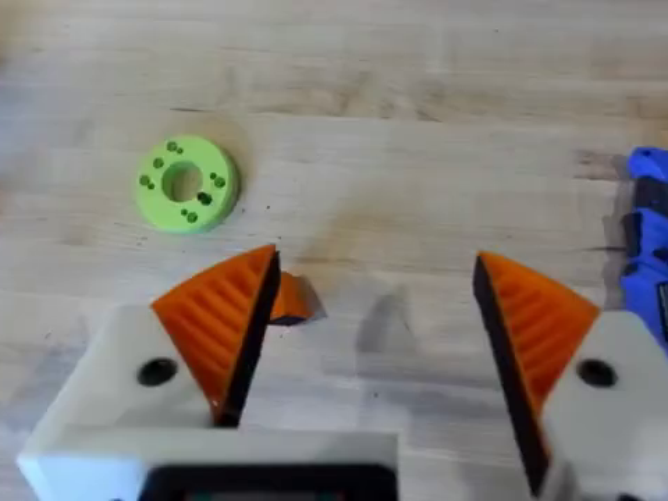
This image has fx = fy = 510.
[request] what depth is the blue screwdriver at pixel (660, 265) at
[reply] Around 37.0 cm.
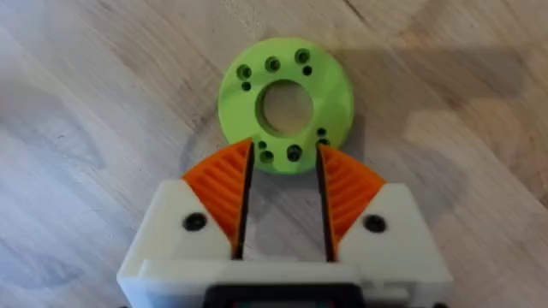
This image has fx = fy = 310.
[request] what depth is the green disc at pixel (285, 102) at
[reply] Around 22.7 cm.
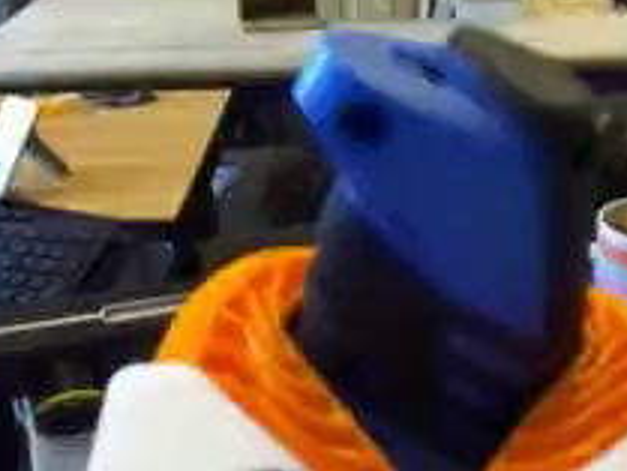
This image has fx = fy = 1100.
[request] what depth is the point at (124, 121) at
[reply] Around 154.6 cm.
